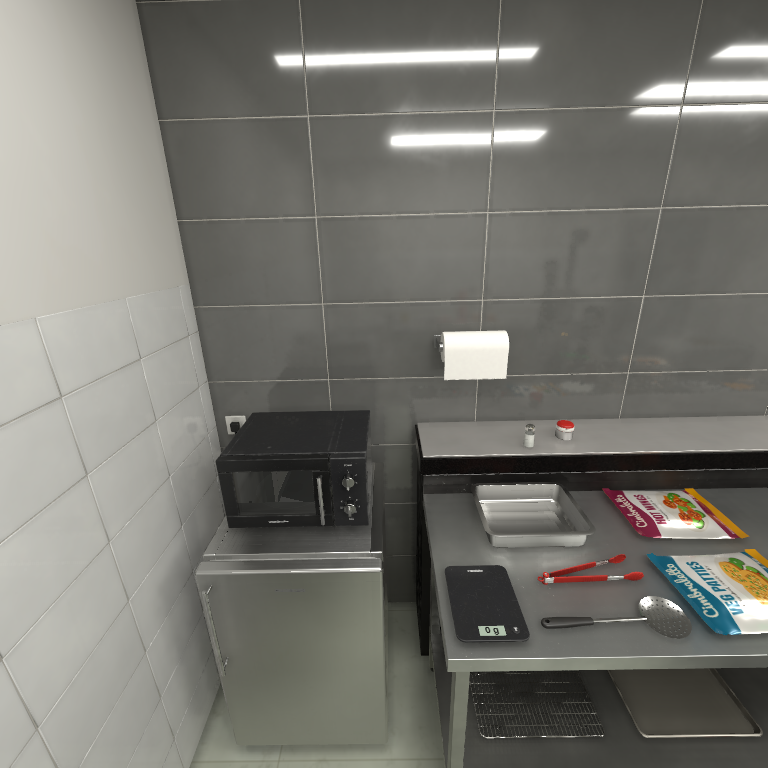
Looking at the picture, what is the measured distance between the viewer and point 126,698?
1.07m

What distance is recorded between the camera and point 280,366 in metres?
1.56

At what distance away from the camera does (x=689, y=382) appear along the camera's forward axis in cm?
158.4

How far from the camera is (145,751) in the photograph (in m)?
1.14

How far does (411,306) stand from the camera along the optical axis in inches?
58.35

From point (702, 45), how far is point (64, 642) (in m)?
2.37

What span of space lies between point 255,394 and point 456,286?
90.7cm

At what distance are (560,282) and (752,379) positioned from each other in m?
0.92

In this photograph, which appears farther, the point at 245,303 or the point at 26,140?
the point at 245,303

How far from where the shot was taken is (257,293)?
1467mm

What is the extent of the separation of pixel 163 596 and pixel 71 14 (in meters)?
1.59

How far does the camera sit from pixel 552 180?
1.33 meters

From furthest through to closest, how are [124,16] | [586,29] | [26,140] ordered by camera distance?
[586,29] > [124,16] > [26,140]

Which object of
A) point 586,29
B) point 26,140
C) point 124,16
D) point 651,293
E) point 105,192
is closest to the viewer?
point 26,140

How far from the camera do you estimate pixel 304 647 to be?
4.042 ft

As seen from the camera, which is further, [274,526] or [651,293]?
[651,293]

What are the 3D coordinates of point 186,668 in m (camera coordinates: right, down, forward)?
(-0.696, 1.002, 1.379)

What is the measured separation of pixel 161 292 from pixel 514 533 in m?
1.33

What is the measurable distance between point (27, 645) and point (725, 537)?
177.6 centimetres

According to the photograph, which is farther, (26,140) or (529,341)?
(529,341)

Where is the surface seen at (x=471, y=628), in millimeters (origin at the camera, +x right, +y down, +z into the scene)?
(204, 571, 914)

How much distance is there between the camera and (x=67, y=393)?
89.3cm

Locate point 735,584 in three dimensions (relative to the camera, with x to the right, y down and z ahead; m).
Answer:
(0.890, 0.507, 0.991)
